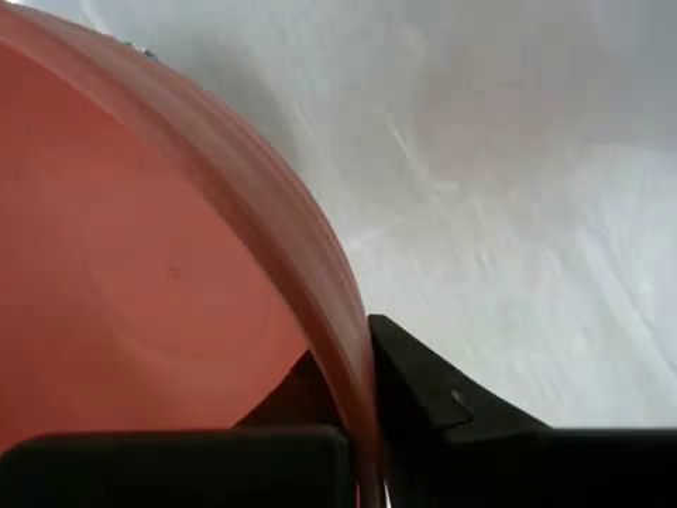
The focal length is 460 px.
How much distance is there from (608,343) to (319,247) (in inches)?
6.49

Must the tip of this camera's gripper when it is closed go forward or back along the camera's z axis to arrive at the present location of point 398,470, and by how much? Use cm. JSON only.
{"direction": "back", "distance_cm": 3.5}

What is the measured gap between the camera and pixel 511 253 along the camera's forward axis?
8.05 inches

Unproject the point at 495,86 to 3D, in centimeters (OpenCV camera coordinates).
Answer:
(6.2, -6.6, 18.2)

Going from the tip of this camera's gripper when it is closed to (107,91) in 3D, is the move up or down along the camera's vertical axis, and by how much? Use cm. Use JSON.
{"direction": "up", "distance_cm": 4.1}

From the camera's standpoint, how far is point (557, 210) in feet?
0.611

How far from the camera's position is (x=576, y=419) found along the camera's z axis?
0.216 m

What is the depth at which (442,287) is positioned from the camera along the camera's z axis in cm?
23.3

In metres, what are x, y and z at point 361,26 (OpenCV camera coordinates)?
(0.010, -0.101, 0.204)

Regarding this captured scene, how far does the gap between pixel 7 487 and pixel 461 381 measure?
0.059 m

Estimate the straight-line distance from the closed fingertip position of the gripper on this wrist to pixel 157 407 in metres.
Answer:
0.073

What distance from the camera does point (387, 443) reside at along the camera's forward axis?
0.080 metres

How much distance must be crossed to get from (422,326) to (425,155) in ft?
0.306

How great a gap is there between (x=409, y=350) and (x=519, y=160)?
13.1cm

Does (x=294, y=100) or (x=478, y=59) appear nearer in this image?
(x=478, y=59)

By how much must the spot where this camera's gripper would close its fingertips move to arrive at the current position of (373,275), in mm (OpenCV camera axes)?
(13, -8, 147)

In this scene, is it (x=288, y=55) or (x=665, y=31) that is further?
(x=288, y=55)

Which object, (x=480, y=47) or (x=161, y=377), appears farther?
(x=480, y=47)

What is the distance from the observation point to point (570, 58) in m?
0.164

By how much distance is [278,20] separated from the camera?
0.751 ft

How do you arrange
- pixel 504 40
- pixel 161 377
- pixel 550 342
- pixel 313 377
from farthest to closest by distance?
pixel 550 342, pixel 504 40, pixel 161 377, pixel 313 377

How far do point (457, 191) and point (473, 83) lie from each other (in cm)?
4.6

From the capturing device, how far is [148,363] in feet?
0.465

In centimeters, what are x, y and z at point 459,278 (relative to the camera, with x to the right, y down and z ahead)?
(5.9, 1.2, 22.5)

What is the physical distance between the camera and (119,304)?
0.140 meters

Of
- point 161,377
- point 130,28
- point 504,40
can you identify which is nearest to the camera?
point 161,377
